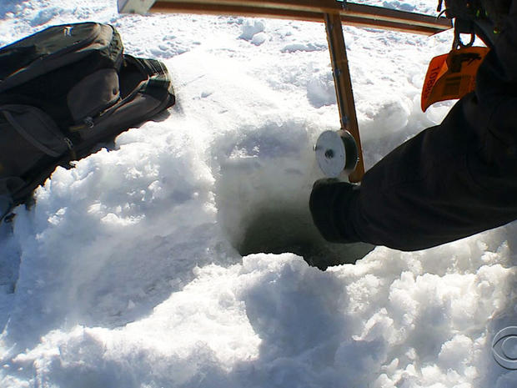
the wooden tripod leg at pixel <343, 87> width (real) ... 28 mm.
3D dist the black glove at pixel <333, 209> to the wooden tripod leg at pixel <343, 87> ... 250 mm.
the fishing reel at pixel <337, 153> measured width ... 78 mm.
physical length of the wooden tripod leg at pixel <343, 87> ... 313 mm.
